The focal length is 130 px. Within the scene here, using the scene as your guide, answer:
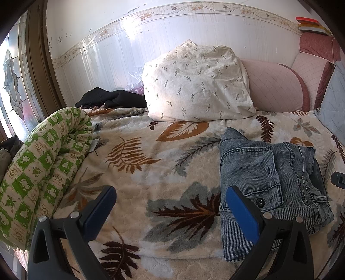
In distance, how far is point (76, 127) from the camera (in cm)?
34.7

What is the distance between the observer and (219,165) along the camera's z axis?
0.881ft

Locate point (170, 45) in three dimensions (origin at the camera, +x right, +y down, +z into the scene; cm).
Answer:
(0.0, -58.3, 59.0)

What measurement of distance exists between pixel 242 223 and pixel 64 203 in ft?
1.126

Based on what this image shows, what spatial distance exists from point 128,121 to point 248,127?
0.415m

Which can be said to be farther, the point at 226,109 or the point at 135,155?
the point at 226,109

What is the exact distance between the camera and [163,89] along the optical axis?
0.417m

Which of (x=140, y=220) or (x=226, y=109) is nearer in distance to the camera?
(x=140, y=220)

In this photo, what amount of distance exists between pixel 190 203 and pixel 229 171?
8.5cm

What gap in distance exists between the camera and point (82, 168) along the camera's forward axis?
31.3 centimetres

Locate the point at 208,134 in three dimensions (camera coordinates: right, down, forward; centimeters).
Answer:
(10.4, -3.5, 35.3)

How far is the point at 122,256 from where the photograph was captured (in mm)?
140

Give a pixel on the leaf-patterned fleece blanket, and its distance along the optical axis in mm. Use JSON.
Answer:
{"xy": [151, 163], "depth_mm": 300}

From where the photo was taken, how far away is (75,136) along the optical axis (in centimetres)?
34.4

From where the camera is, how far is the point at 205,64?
0.396m

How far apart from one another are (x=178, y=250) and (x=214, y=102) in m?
0.399

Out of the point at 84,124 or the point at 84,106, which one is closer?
the point at 84,124

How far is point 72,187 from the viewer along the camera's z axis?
10.23 inches
